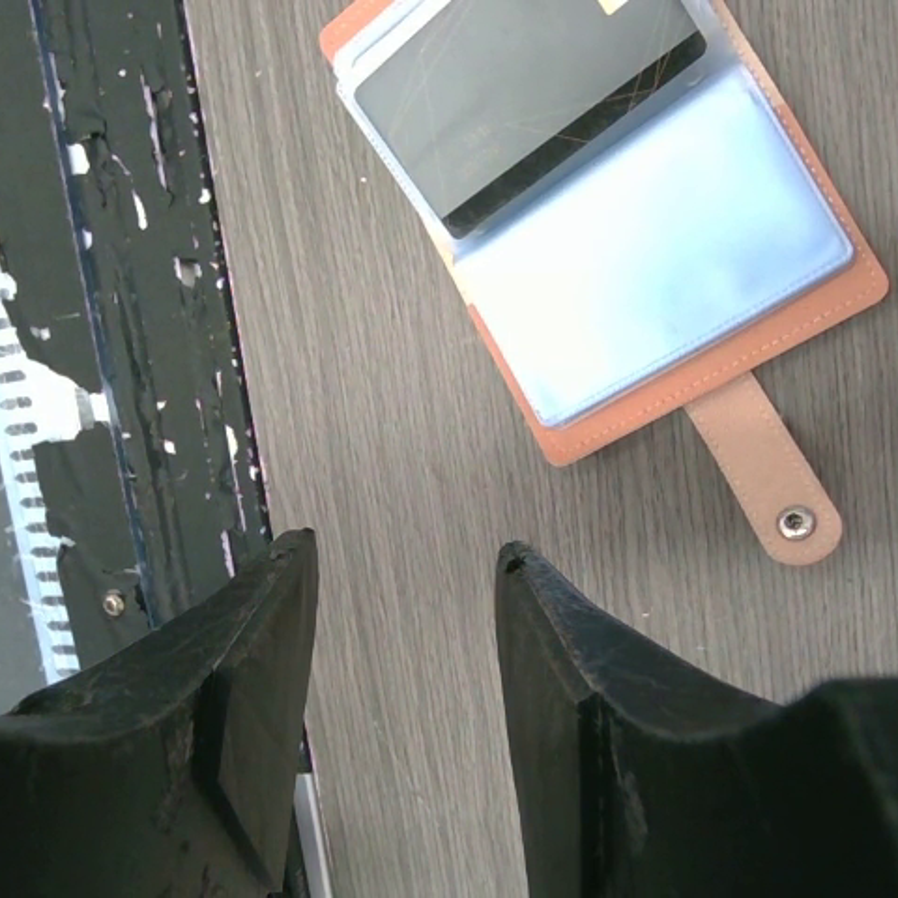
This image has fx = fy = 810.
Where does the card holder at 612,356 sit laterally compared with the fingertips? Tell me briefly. Just about 0.060 m right.
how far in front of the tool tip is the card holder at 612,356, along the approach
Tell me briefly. 0.092 m or so.
